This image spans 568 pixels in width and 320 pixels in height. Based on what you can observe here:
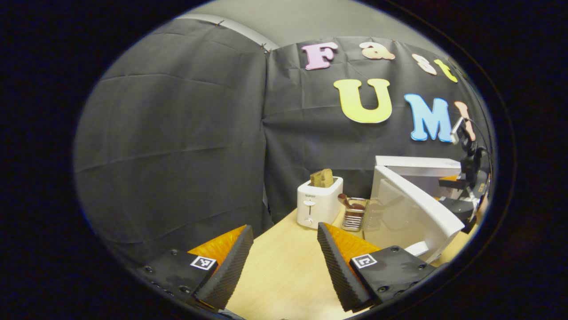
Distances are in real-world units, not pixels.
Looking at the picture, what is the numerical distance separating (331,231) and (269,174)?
856mm

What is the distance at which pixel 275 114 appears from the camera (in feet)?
2.85

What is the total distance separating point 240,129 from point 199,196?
1.497ft

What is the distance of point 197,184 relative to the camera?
554 millimetres

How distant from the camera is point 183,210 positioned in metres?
0.48

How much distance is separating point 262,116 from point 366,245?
3.119 feet

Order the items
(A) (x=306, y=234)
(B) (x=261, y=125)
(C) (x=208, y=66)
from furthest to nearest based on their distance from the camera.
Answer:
(B) (x=261, y=125)
(C) (x=208, y=66)
(A) (x=306, y=234)

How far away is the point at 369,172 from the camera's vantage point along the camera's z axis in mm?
678

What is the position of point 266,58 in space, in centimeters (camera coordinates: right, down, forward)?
(-15.1, -102.0, 89.1)

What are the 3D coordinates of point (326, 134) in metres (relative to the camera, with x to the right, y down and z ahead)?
(0.243, -0.183, 0.764)

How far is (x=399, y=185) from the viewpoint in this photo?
0.21 meters

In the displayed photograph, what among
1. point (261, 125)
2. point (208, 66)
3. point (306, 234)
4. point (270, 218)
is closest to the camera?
point (306, 234)

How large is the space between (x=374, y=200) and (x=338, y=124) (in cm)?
52.9

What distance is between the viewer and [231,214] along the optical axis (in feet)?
2.26

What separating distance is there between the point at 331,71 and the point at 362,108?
0.38 m

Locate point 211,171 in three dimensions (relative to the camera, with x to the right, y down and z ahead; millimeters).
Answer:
(-345, 43, 611)

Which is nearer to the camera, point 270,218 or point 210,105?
point 210,105

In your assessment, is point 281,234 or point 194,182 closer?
point 281,234

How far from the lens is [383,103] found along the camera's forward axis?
1.932 feet

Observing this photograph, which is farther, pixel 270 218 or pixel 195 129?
pixel 270 218

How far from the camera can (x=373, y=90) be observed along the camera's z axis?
60.8cm

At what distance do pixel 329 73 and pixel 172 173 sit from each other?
1.09 m

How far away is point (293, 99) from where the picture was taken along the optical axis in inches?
32.51
